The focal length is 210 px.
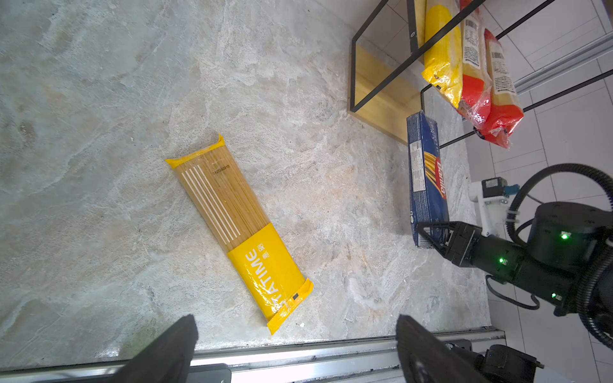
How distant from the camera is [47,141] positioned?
243 millimetres

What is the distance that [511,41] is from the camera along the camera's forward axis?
2.109 ft

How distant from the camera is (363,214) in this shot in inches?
18.54

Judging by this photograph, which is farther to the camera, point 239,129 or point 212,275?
point 239,129

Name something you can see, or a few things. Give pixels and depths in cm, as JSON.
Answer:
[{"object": "Barilla box", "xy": [426, 175], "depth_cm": 42.5}]

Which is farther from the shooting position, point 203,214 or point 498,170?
point 498,170

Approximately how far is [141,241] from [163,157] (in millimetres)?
108

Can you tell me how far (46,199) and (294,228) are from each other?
1.017 feet

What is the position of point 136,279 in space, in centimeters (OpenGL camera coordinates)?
(-19.6, -9.0, -25.9)

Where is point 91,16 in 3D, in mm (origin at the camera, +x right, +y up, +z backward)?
(-276, 230, -285)

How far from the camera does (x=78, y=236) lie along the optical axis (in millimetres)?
241

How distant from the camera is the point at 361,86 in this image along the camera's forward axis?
53.3cm

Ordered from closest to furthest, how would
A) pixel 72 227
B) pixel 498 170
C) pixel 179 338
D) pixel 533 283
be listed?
pixel 179 338 → pixel 72 227 → pixel 533 283 → pixel 498 170

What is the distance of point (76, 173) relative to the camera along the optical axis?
250 mm

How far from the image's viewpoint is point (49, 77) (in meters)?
0.253

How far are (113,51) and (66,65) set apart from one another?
0.184 feet

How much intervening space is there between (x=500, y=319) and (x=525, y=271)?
22.40 inches

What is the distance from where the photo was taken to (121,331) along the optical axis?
24.3 centimetres
